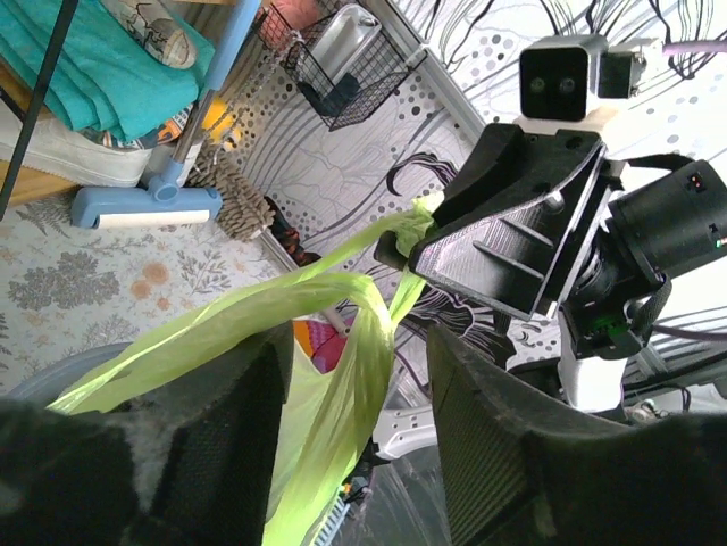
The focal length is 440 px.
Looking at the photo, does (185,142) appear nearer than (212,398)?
No

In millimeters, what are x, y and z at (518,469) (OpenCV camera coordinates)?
(21, 25, 59)

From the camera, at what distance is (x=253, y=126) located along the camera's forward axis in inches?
36.76

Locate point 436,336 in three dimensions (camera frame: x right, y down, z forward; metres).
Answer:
(0.021, 0.016, 0.126)

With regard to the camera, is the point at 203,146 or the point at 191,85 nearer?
the point at 191,85

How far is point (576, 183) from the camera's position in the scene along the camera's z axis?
21.8 centimetres

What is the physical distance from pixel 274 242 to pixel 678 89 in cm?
72.3

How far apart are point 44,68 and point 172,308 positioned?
0.374 meters

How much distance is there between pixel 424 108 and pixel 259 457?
75.2 cm

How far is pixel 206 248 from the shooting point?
802mm

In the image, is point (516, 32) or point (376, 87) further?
point (376, 87)

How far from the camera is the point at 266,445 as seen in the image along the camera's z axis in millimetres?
107

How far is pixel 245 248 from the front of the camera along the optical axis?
0.874 m

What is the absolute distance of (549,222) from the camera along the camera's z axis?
0.713 feet

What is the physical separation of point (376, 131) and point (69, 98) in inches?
19.57

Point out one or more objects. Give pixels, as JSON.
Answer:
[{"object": "green strand", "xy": [352, 364]}]

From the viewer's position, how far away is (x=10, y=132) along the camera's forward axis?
55.9cm

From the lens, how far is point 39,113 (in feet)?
1.537
